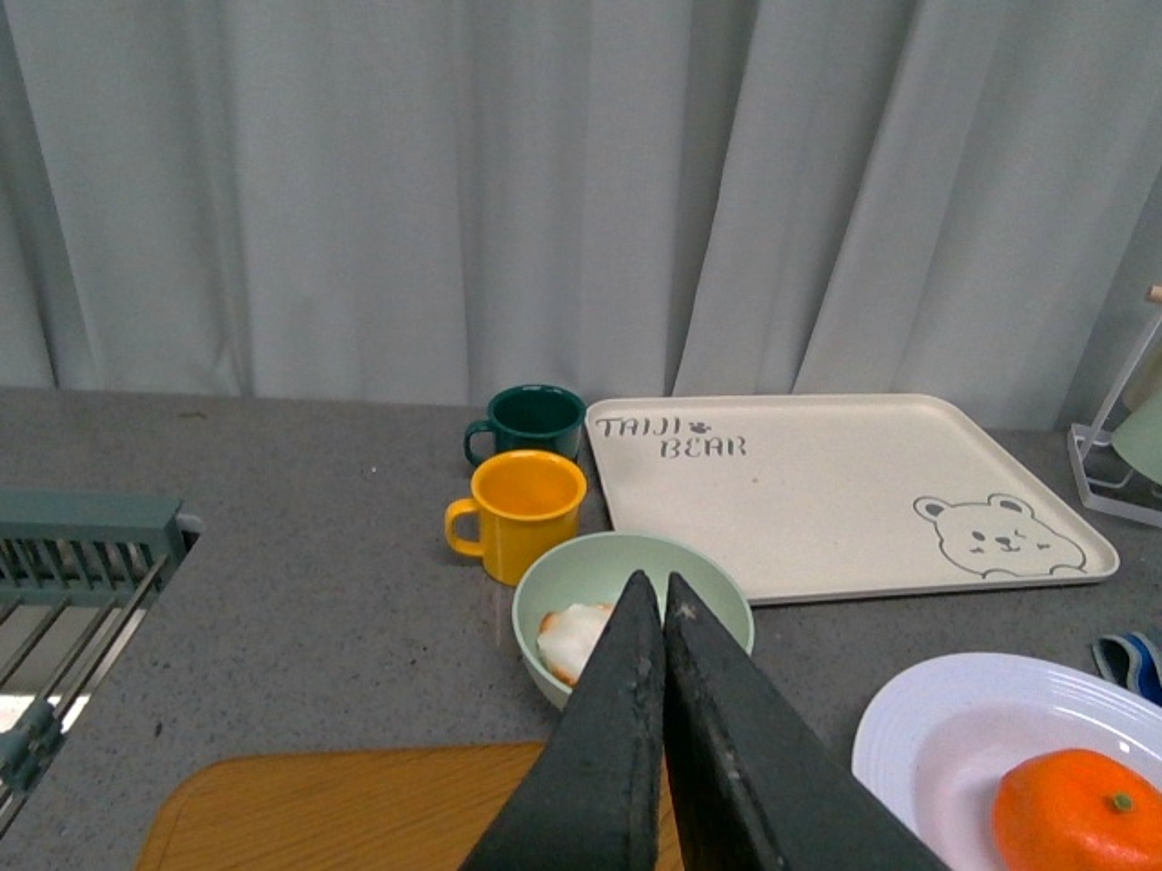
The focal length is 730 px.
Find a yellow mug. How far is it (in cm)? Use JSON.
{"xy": [527, 490], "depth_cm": 51.2}
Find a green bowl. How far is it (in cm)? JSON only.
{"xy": [587, 570], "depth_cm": 45.5}
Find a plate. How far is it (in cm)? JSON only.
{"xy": [963, 717], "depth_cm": 39.7}
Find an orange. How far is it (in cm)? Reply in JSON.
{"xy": [1072, 812], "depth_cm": 31.4}
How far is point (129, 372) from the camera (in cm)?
68.1
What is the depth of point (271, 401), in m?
0.700
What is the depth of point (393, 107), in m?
0.555
